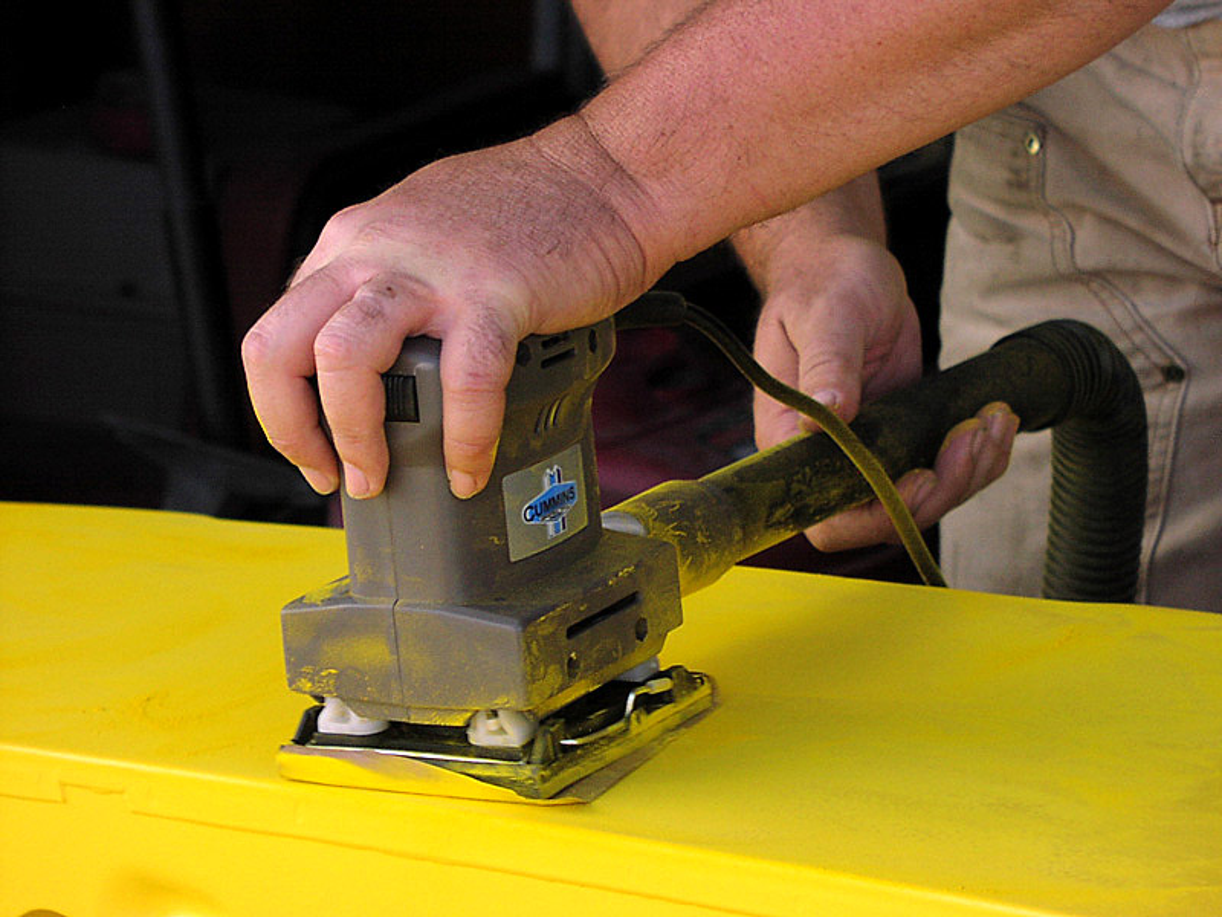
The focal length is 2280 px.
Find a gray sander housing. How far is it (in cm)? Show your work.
Position in the image: (486, 561)
Endpoints: (376, 717), (611, 323)
Size in the image = √((611 - 376)² + (717 - 323)²) = 459 px
True size ≈ 14.8 cm
Distance = focal length · true size / size in the image = 2280 · 14.8 / 459 = 73.5 cm
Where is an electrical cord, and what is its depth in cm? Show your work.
Position in the image: (796, 401)
Endpoints: (653, 291), (943, 578)
Size in the image = √((943 - 653)² + (578 - 291)²) = 408 px
True size ≈ 15.5 cm
Distance = focal length · true size / size in the image = 2280 · 15.5 / 408 = 86.6 cm
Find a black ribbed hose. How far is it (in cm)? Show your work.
Position in the image: (915, 436)
Endpoints: (608, 514), (1144, 436)
Size in the image = √((1144 - 608)² + (514 - 436)²) = 542 px
True size ≈ 23.9 cm
Distance = focal length · true size / size in the image = 2280 · 23.9 / 542 = 100.5 cm
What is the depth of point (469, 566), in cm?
72.6
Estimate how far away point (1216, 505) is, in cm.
120.1
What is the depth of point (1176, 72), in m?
1.055
